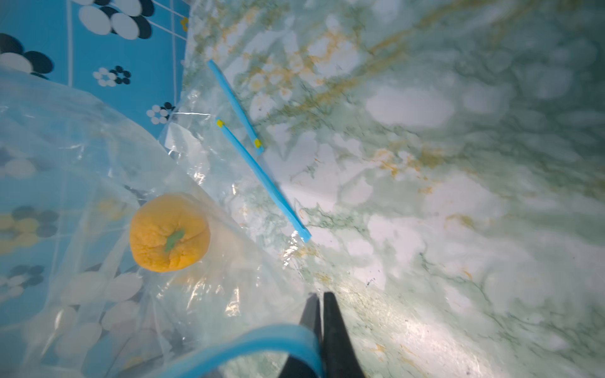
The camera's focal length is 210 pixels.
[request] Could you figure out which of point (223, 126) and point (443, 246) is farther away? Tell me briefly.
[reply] Point (223, 126) is further away.
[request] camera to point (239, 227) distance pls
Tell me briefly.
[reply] Point (239, 227) sits about 14.4 in away.
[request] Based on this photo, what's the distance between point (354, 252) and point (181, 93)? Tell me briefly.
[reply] I get 21.8 in.
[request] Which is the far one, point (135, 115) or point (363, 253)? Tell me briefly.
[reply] My answer is point (135, 115).
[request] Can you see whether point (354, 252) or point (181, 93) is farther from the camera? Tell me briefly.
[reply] point (181, 93)
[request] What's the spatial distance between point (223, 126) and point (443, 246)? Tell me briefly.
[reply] That's roughly 15.5 in.
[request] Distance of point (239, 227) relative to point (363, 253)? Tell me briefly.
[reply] About 8.8 in.
